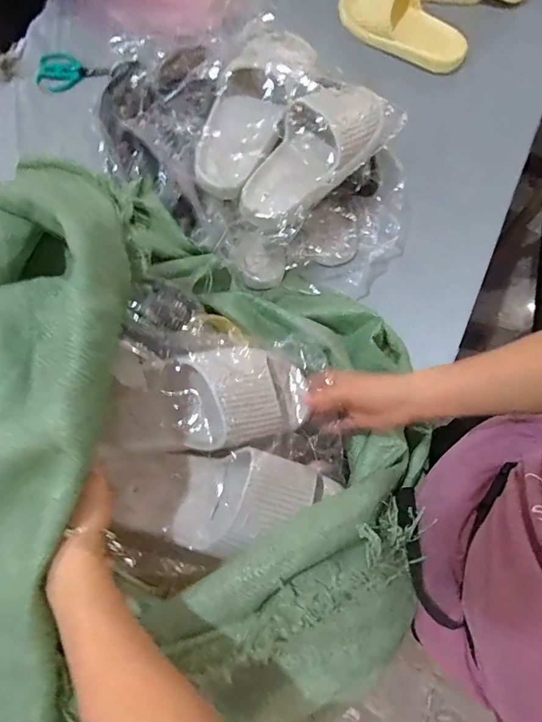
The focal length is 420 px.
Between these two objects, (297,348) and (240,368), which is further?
(297,348)

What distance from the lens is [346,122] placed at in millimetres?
615

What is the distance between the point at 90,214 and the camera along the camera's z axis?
15.77 inches

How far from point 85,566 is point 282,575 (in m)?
0.165

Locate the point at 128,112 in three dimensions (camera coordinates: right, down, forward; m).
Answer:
(-0.217, -0.378, 0.702)

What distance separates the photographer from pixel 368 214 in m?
0.708

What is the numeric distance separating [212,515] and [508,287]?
1464 millimetres

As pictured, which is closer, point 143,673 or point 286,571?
point 143,673

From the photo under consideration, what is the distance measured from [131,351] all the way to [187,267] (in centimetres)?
25.3

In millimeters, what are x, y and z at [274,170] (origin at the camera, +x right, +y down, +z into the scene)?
(5, -259, 613)

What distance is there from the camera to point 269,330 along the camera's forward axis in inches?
24.33

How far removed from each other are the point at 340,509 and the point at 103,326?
0.278 metres

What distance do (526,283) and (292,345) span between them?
1347mm

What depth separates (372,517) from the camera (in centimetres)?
41.4

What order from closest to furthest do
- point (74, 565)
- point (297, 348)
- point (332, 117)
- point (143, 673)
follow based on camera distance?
point (143, 673) < point (74, 565) < point (297, 348) < point (332, 117)

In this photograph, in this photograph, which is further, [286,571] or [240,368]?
[240,368]

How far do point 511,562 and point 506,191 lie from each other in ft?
3.491

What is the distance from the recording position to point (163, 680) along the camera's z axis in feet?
0.805

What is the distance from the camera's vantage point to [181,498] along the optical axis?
44.8cm

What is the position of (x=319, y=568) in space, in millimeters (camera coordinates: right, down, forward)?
(48, 203, 390)

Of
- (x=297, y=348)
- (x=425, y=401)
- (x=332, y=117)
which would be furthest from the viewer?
(x=332, y=117)

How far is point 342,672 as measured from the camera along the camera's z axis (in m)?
0.355

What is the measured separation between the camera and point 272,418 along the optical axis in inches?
18.08
